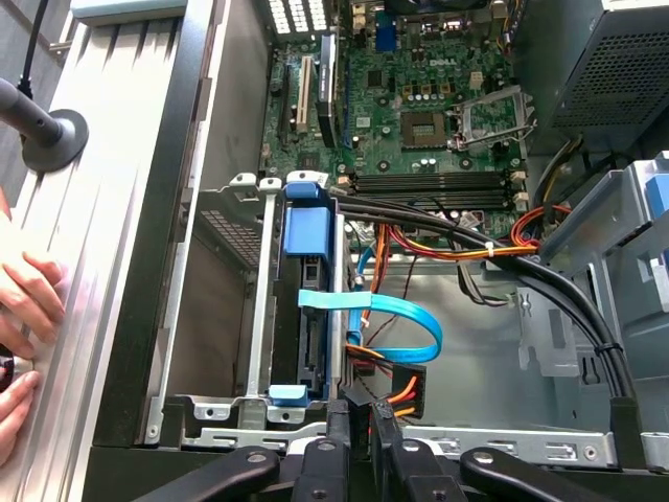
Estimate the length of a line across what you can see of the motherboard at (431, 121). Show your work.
Physical span: about 25.5 cm
Edges: (268, 102), (528, 133)
Span in pixels = sqrt((528 - 268)^2 + (133 - 102)^2) = 262 px
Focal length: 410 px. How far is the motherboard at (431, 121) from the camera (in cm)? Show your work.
Distance from the camera = focal length * physical span / span in pixels = 410 * 25.5 / 262 = 39.9 cm
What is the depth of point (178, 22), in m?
0.515
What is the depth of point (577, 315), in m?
0.216
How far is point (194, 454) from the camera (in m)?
0.172
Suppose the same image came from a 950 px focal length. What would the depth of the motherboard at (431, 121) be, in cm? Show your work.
Distance from the camera = focal length * physical span / span in pixels = 950 * 25.5 / 262 = 92.5 cm
